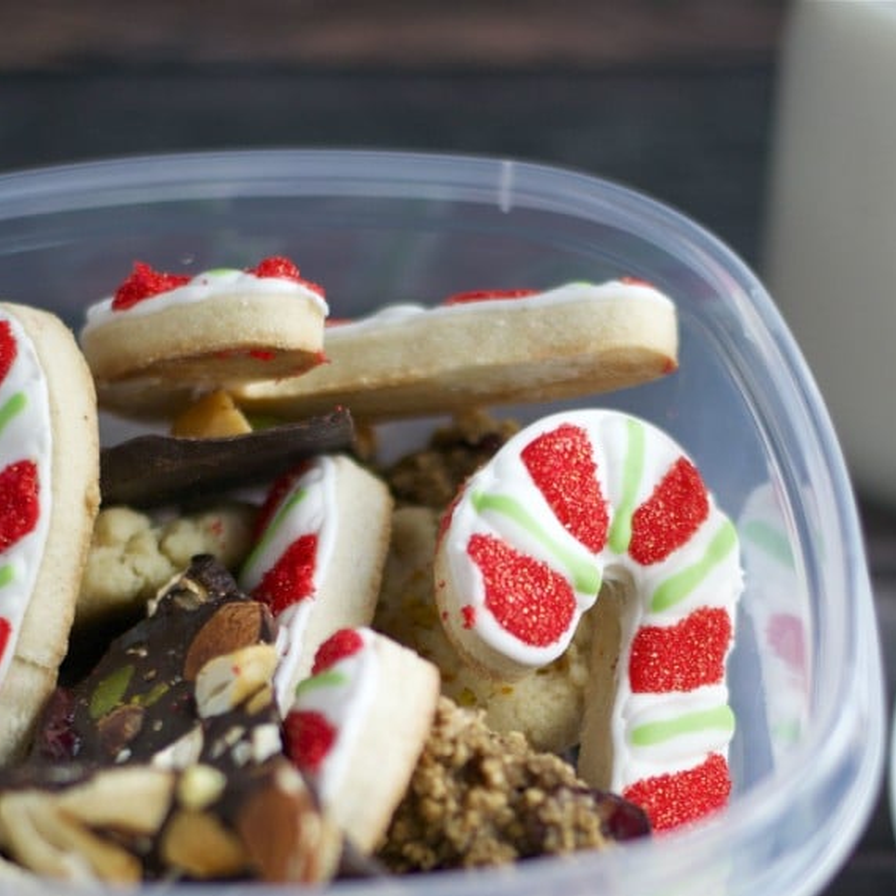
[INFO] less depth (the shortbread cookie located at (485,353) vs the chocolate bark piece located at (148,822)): the chocolate bark piece
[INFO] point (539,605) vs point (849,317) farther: point (849,317)
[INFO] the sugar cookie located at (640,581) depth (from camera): 39.0 cm
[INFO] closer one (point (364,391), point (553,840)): point (553,840)
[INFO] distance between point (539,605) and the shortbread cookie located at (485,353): 4.5 cm
